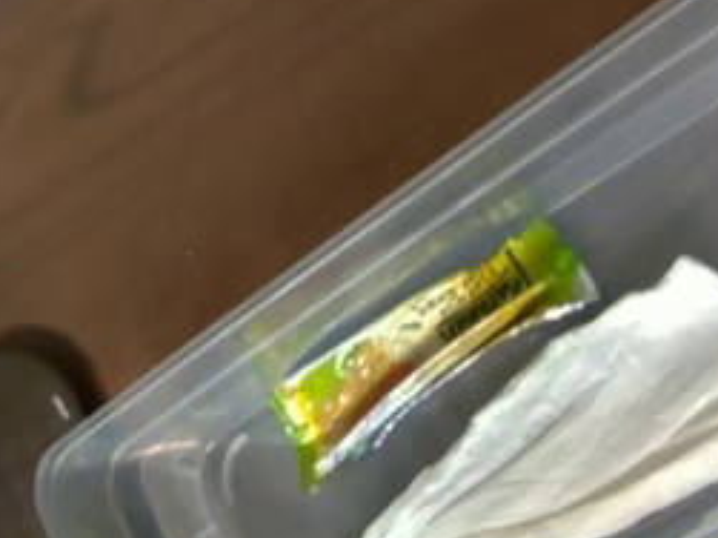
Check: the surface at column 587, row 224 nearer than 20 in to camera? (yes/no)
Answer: Yes
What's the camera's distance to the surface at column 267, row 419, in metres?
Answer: Approximately 0.400 m
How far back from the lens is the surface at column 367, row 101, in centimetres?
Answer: Approximately 40.3 cm
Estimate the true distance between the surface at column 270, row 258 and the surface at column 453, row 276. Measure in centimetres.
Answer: Approximately 9.4 cm
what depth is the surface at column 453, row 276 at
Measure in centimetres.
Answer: Approximately 35.5 cm
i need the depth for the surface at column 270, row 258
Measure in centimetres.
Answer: Approximately 41.2 cm
